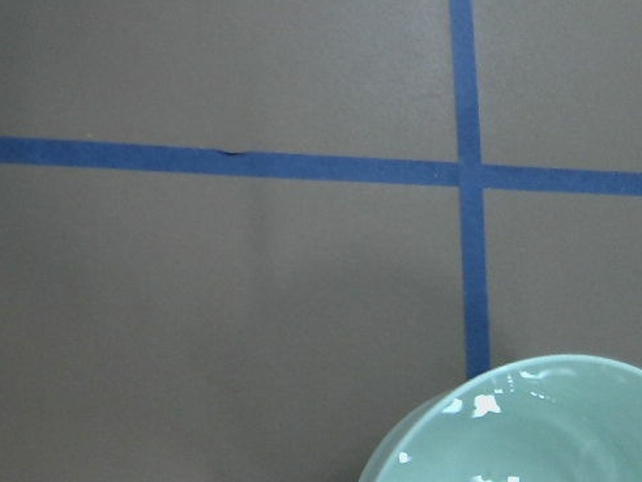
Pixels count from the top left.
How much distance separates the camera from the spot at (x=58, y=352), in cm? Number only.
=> 21.3
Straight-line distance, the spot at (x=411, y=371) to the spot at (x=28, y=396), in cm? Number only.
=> 13.9
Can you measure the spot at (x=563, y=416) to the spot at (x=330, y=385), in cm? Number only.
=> 8.3
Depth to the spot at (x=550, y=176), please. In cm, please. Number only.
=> 25.2
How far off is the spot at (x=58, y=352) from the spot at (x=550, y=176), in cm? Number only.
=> 20.3
